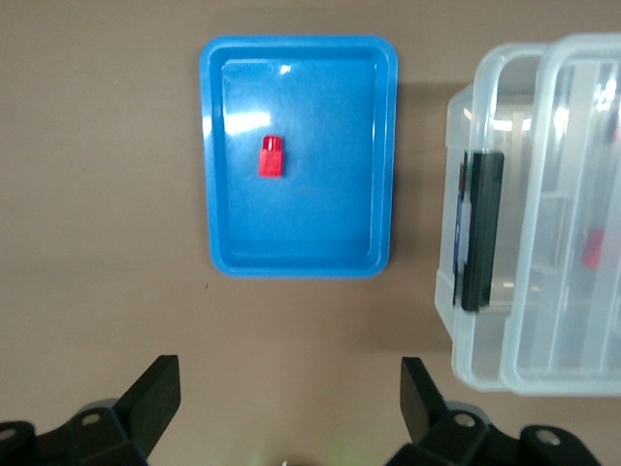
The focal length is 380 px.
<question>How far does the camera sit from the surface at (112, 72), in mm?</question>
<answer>about 521 mm</answer>
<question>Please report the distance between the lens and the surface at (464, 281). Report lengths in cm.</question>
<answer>about 42.0 cm</answer>
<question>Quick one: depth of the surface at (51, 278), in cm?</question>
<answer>about 59.3 cm</answer>
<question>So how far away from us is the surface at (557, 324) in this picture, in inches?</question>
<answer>about 17.5 in</answer>
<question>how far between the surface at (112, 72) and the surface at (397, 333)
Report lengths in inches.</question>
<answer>about 22.8 in</answer>
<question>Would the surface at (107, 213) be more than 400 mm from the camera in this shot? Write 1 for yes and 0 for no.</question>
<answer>1</answer>
